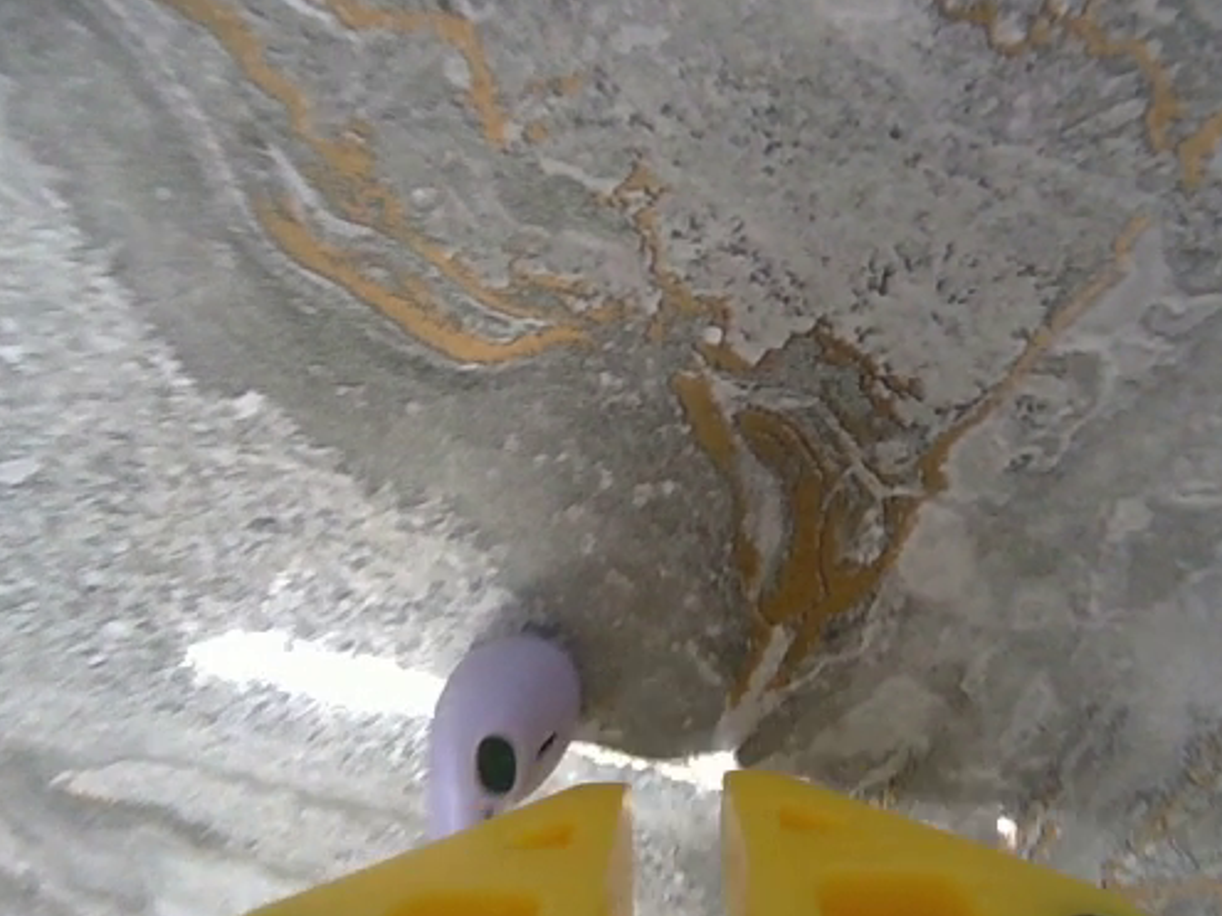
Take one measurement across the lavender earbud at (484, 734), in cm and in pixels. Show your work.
Actual span ~ 1.4 cm
Edge pixels: (430, 734), (573, 734)
Span in pixels = 573 - 430 = 143 px
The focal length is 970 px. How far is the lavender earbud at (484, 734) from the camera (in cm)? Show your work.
Distance from the camera = focal length * actual span / span in pixels = 970 * 1.4 / 143 = 9.5 cm
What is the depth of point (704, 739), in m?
0.101
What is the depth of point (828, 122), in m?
0.083
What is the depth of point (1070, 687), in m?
0.094
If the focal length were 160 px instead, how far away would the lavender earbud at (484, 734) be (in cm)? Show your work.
Distance from the camera = focal length * actual span / span in pixels = 160 * 1.4 / 143 = 1.6 cm
